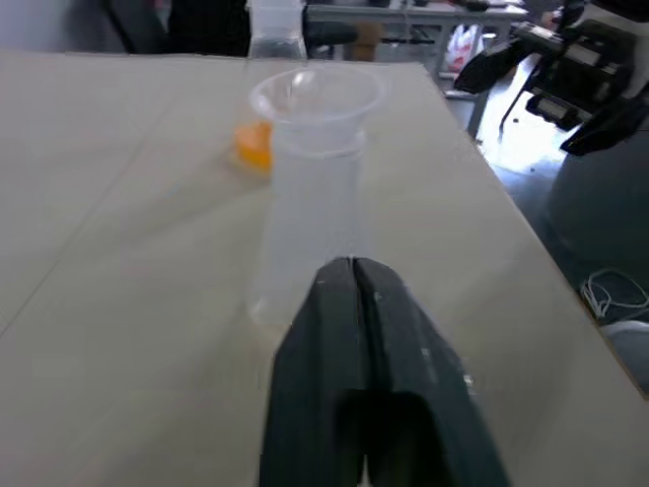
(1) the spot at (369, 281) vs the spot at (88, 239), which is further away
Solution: the spot at (88, 239)
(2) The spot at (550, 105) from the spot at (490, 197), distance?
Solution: 14.1 cm
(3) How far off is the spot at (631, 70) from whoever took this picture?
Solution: 22.8 cm
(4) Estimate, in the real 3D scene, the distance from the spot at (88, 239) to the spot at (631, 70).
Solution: 38.4 cm
